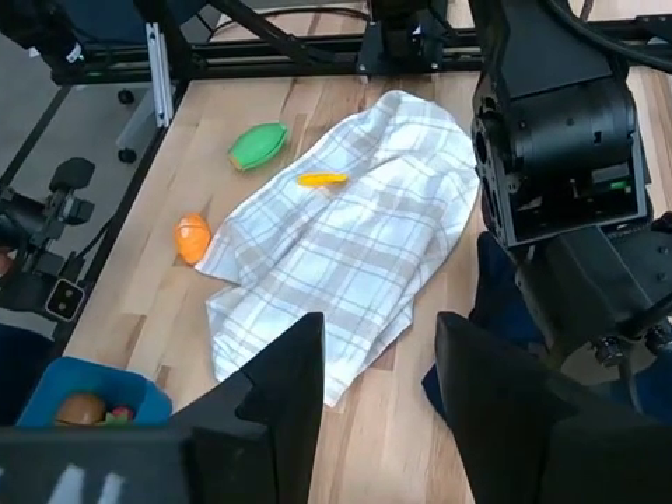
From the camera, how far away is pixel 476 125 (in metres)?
0.264

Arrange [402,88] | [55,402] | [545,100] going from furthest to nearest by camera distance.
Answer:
[402,88] → [55,402] → [545,100]

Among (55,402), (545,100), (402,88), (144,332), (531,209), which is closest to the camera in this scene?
(545,100)

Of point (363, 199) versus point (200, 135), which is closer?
point (363, 199)

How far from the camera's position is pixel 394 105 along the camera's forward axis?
0.588 metres

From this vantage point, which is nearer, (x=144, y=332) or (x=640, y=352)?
(x=640, y=352)

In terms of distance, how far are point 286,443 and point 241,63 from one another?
0.791 m

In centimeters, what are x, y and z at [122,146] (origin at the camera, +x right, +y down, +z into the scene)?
(-94.7, -47.0, 201.9)

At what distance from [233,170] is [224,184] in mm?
26

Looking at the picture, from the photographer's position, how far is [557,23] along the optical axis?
0.791 feet

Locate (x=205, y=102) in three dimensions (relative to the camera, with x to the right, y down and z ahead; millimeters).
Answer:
(-215, -246, 750)

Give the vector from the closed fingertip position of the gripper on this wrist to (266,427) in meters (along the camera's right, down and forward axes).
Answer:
(-0.021, 0.004, -0.051)

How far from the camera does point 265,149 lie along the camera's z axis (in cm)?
62.8

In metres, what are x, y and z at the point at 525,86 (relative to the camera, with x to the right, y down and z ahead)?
(0.099, -0.087, 0.236)

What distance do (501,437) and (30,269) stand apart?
22.99 inches

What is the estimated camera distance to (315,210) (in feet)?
1.905

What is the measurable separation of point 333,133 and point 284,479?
1.976 ft

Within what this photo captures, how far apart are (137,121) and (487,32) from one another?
2.079 meters

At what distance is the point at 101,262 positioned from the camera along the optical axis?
24.44 inches

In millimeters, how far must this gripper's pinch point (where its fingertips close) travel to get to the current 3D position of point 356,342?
359

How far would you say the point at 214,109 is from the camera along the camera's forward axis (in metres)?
0.736

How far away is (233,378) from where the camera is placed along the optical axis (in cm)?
7.2

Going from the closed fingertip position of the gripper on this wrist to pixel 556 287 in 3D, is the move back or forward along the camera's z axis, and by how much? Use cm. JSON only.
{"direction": "forward", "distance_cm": 13.8}

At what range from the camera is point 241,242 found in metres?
0.572

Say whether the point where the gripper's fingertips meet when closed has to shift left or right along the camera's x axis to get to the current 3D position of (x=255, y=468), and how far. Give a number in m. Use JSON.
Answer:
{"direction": "left", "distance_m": 0.021}

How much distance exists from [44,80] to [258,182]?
8.404ft
